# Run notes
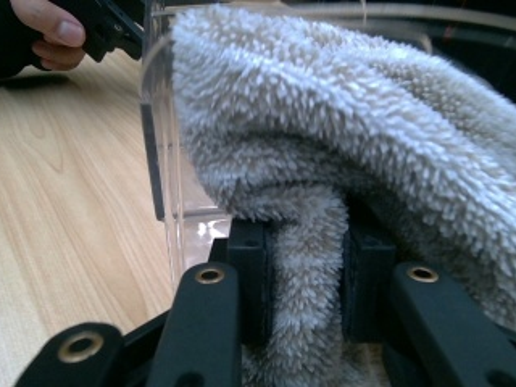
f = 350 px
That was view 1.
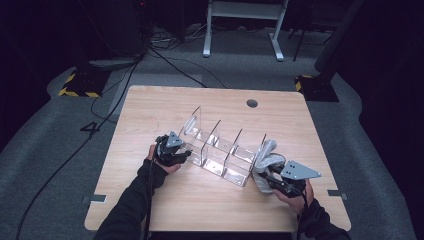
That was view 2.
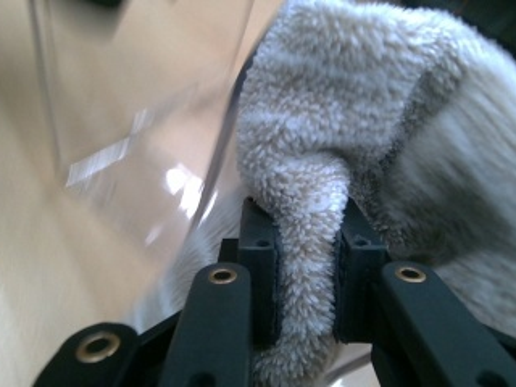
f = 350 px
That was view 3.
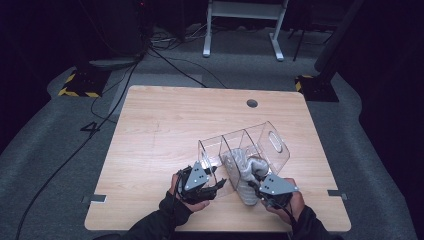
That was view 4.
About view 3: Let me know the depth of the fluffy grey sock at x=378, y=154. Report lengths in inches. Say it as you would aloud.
Three inches.
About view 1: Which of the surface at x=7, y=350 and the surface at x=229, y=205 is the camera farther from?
The surface at x=7, y=350.
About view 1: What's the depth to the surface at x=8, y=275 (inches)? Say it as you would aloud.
Seven inches.
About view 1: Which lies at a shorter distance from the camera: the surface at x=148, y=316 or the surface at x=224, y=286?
The surface at x=224, y=286.
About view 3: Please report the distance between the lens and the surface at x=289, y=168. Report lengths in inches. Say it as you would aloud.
Three inches.
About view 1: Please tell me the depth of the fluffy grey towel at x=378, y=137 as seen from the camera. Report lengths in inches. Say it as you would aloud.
Three inches.
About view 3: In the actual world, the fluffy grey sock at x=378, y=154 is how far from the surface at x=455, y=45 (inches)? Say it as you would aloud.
One inch.
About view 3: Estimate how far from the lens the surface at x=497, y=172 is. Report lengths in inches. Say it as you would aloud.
Three inches.
